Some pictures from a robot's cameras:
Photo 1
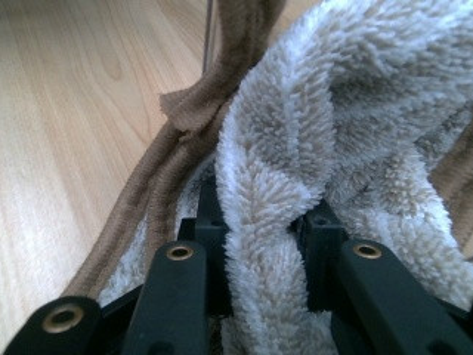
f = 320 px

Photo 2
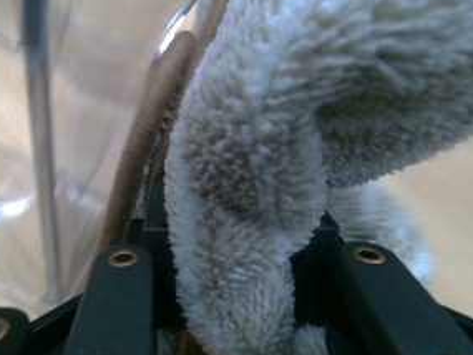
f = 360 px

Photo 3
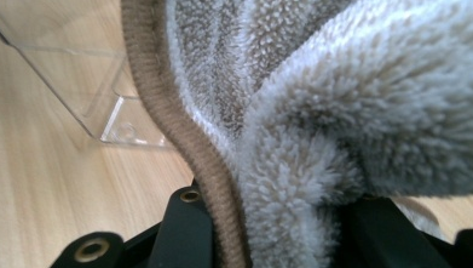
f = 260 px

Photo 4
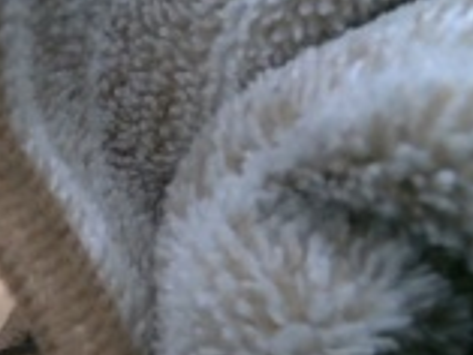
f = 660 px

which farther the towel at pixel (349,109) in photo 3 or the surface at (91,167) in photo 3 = the surface at (91,167) in photo 3
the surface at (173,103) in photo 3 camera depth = 0.072 m
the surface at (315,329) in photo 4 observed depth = 0.059 m
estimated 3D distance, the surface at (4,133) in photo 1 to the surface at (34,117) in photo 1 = 0.015 m
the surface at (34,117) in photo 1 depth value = 0.156 m
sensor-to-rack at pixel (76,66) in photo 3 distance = 0.223 m
